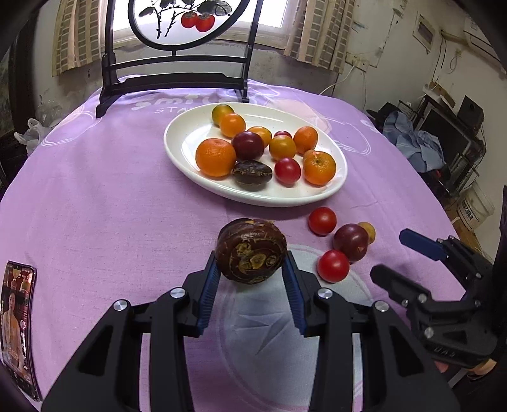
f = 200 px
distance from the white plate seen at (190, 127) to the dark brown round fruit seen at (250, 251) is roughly 24.5 centimetres
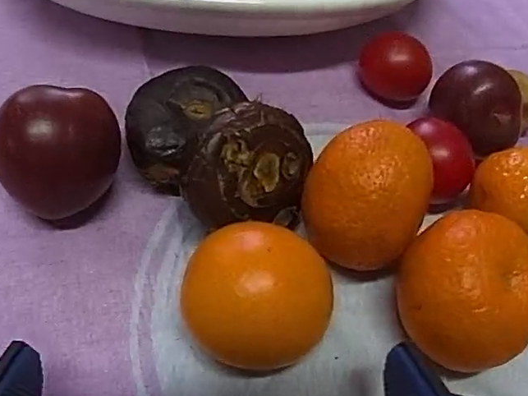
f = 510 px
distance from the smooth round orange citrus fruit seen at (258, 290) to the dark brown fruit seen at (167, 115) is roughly 6.9 centimetres
